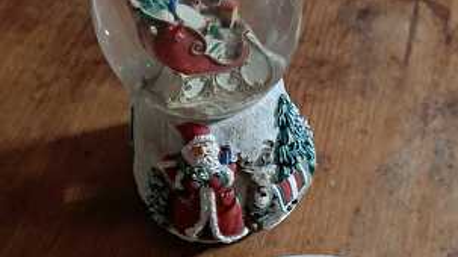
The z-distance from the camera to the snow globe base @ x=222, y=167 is 448 millimeters.
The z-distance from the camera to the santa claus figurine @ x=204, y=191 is 454 millimeters.
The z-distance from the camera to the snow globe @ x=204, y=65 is 435 millimeters.
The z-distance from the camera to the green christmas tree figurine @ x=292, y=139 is 466 millimeters.
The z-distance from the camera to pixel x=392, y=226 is 495 millimeters.
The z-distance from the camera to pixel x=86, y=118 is 532 millimeters.
